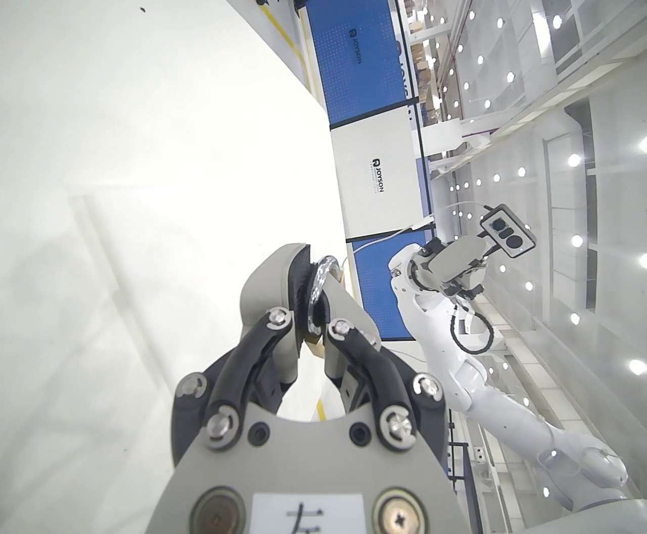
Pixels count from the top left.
- Tell me which of the surface at [524, 121] and the surface at [90, 386] sits nearer to the lens.
- the surface at [90, 386]
- Tell me which of the surface at [421, 157] and the surface at [98, 201] sits nearer to the lens.
- the surface at [98, 201]
- Tell me which of the surface at [544, 351] and the surface at [231, 257] sits nearer to the lens.
- the surface at [231, 257]
